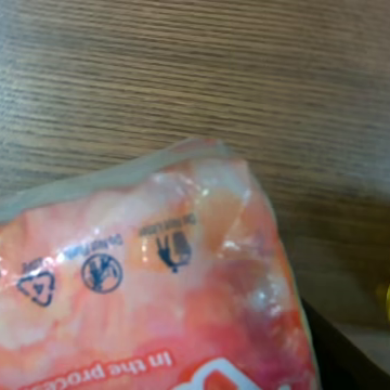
Question: Is the fingertip distance to the pouch located at [105, 283] shorter than 100 millimetres?
Answer: yes

